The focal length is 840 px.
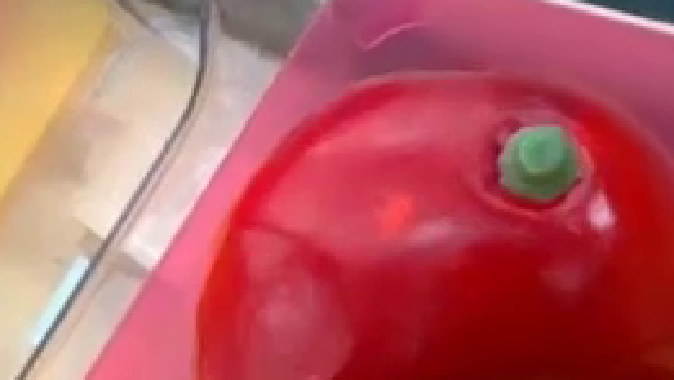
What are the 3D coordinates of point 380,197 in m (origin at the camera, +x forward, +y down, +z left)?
(0.072, 0.001, -0.004)

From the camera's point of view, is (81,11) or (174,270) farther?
(81,11)

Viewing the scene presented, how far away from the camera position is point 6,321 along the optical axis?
32.6cm

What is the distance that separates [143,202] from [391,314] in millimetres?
260

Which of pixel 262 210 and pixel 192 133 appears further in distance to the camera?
pixel 192 133

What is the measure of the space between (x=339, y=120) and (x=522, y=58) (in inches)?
5.36

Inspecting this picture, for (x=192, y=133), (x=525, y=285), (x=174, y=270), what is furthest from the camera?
(x=192, y=133)

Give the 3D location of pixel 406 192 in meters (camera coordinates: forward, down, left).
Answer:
(0.071, 0.000, -0.006)

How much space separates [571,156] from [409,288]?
1.7 cm

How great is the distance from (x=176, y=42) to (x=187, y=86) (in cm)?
2.4

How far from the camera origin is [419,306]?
6.7 cm

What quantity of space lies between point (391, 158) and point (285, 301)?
0.016 metres

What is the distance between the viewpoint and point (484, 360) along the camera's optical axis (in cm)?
6.7

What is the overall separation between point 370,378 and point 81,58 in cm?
32.5

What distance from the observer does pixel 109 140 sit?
341mm

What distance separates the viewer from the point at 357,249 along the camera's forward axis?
0.070 metres

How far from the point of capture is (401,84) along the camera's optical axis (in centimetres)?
8.2

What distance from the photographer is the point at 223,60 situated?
32.7 cm

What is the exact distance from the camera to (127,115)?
0.342 metres

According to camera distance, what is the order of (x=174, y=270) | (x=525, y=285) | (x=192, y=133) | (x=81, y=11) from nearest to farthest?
(x=525, y=285) < (x=174, y=270) < (x=192, y=133) < (x=81, y=11)

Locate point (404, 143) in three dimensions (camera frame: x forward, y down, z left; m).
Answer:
(0.074, -0.004, -0.006)

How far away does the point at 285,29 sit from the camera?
0.298 metres
